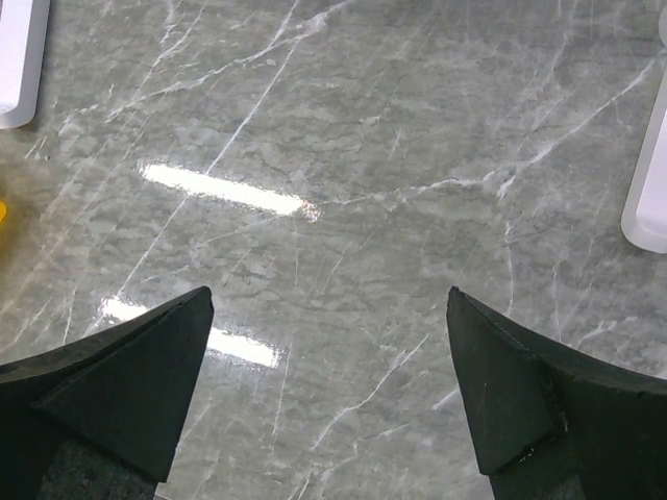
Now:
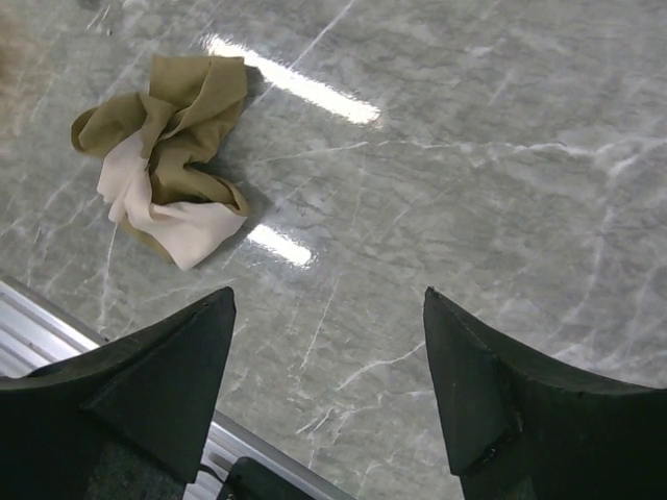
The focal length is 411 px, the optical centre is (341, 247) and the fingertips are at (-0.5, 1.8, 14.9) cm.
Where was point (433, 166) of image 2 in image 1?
[355, 217]
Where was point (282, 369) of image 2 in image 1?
[254, 442]
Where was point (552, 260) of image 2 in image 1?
[475, 276]
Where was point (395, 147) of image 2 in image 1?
[319, 208]
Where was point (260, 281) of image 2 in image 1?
[218, 357]
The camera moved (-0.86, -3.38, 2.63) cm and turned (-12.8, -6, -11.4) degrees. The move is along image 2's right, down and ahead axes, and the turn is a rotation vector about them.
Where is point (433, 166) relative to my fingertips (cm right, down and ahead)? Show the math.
Match in image 1: (355, 217)
Lens distortion: small
Without the rotation = (355, 217) rotated by (12.8, 6, 11.4) degrees = (415, 129)
Parallax in y = 129 - 166 = -37 px
Pixels from centre = 129 - 247 = -118 px
Depth = (focal length · move down - pixels from centre · move ahead) / parallax = (411 · (-3.38) - (-118) · 2.63) / (-37) = (-1389.18 - (-310.34)) / (-37) = -1078.84 / (-37) = 29.2 cm
Right of the camera = (x - centre x) · depth / focal length = (433 - 341) · 29.2 / 411 = 6.5 cm
Down from the camera = (y - centre y) · depth / focal length = (166 - 247) · 29.2 / 411 = -5.8 cm
From the fingertips = (right, down, depth) - fingertips = (6.5, -5.8, 29.2) - (-0.5, 1.8, 14.9) = (7.0, -7.6, 14.3) cm
Would closing now pinch that exact spot? no
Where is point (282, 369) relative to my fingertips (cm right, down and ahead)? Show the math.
Match in image 1: (254, 442)
Lens distortion: small
Without the rotation = (254, 442) rotated by (12.8, 6, 11.4) degrees = (278, 322)
Parallax in y = 322 - 369 = -47 px
Pixels from centre = 322 - 247 = 75 px
Depth = (focal length · move down - pixels from centre · move ahead) / parallax = (411 · (-3.38) - 75 · 2.63) / (-47) = (-1389.18 - 197.25) / (-47) = -1586.43 / (-47) = 33.8 cm
Right of the camera = (x - centre x) · depth / focal length = (282 - 341) · 33.8 / 411 = -4.9 cm
Down from the camera = (y - centre y) · depth / focal length = (369 - 247) · 33.8 / 411 = 10.0 cm
From the fingertips = (right, down, depth) - fingertips = (-4.9, 10.0, 33.8) - (-0.5, 1.8, 14.9) = (-4.4, 8.2, 18.9) cm
Would closing now pinch that exact spot? no
